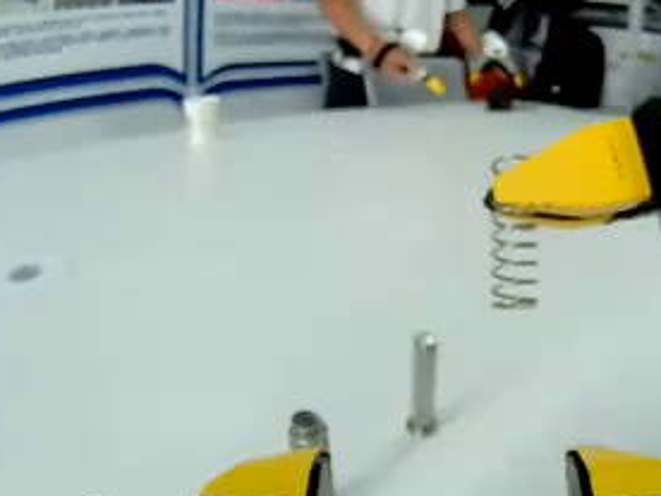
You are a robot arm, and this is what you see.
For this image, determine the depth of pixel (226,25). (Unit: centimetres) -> The camera is 218.7 cm from pixel (226,25).
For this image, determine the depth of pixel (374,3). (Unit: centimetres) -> The camera is 139.6 cm from pixel (374,3).
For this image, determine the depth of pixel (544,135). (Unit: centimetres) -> The camera is 107.5 cm from pixel (544,135).
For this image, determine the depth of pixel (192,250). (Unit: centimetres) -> The camera is 48.0 cm from pixel (192,250).
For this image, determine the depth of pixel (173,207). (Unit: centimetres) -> The camera is 59.9 cm from pixel (173,207).
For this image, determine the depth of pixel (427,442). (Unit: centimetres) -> The camera is 24.6 cm from pixel (427,442).
